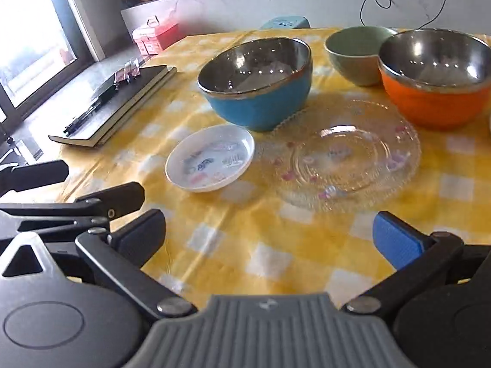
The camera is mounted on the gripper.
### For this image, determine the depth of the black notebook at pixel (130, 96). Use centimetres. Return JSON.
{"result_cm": 46.2}

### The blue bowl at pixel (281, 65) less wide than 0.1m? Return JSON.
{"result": false}

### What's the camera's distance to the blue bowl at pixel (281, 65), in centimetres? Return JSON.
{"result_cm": 36.0}

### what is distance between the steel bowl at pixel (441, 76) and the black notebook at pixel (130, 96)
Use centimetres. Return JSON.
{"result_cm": 42.4}

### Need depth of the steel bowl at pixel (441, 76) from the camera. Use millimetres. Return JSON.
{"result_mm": 294}

